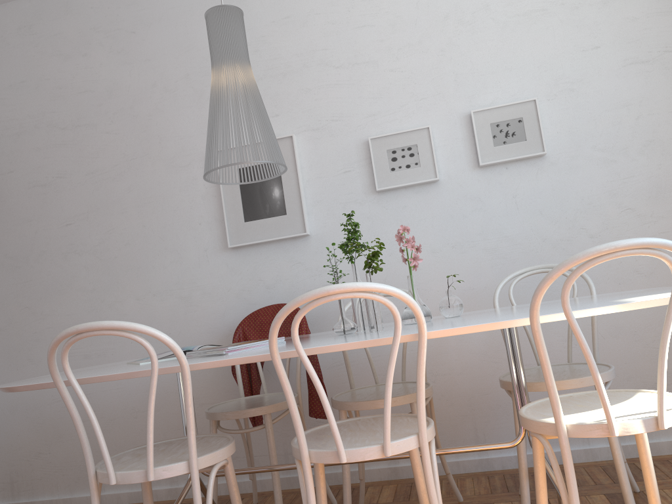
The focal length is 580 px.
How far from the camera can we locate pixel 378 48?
2969 mm

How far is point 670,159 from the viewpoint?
2.68m

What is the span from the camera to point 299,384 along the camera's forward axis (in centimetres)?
259

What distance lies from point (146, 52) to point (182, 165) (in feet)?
2.22

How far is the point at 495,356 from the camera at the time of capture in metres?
2.79

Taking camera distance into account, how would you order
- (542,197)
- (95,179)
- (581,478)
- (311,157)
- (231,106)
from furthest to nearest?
(95,179) > (311,157) > (542,197) > (581,478) > (231,106)

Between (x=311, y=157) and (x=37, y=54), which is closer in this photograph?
(x=311, y=157)

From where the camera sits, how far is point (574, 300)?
1.94m

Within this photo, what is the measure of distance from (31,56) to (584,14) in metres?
3.00

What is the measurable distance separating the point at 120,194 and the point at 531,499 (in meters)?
2.53

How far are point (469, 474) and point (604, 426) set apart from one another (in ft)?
5.05

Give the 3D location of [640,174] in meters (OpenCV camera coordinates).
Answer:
(1.42, -0.41, 2.70)

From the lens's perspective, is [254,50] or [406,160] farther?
[254,50]

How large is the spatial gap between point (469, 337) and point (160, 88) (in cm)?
211

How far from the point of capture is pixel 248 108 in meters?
2.13

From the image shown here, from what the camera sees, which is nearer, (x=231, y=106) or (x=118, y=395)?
(x=231, y=106)

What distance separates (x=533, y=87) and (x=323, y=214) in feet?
3.93

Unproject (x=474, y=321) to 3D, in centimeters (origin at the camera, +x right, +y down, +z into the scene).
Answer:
(38, 16, 159)

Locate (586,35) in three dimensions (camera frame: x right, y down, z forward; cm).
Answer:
(120, -108, 278)

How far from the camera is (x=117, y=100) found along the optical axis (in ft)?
10.6

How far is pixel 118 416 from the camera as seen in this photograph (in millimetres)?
3143

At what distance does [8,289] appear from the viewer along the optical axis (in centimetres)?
331

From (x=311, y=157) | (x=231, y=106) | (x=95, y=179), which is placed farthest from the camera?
(x=95, y=179)
